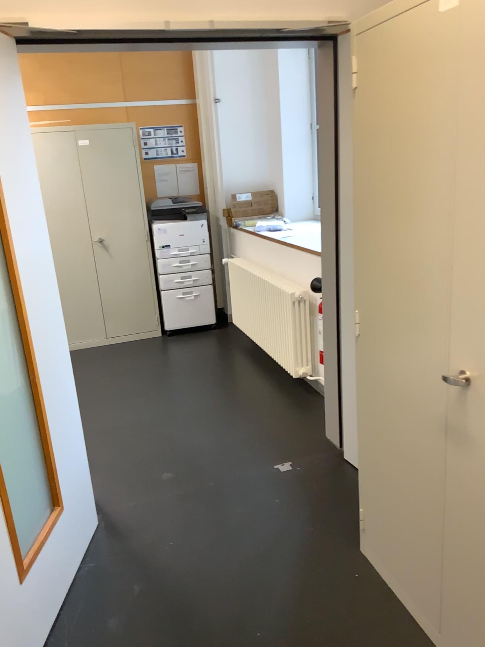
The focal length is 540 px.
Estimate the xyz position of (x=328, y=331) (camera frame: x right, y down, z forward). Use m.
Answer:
(0.45, 0.08, 2.76)

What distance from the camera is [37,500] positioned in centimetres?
185

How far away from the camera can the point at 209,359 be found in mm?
4344

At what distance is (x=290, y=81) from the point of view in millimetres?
4695

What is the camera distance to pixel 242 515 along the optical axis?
239cm

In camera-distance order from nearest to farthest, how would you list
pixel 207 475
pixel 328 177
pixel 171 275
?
pixel 328 177
pixel 207 475
pixel 171 275

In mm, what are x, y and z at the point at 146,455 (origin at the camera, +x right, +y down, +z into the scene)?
(-524, 765, 2963)

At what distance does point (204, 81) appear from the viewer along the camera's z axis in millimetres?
4805

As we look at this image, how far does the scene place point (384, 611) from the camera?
1837 mm

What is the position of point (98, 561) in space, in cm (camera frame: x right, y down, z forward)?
(-58, 99, 217)

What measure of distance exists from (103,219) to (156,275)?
0.66 m

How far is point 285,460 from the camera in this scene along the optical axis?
9.25 ft

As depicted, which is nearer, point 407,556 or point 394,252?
point 394,252

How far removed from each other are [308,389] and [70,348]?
225 cm

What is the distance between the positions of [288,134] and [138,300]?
2018mm

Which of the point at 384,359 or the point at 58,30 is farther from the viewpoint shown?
the point at 58,30

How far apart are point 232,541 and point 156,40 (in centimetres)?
202

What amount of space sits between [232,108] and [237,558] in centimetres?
392

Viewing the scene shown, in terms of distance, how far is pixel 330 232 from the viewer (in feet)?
8.57

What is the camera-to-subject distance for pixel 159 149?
475 centimetres

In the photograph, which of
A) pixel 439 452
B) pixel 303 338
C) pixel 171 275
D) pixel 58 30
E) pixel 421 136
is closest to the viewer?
pixel 421 136

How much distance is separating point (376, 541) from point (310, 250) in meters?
2.20

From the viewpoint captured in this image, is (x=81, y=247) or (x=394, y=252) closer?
(x=394, y=252)
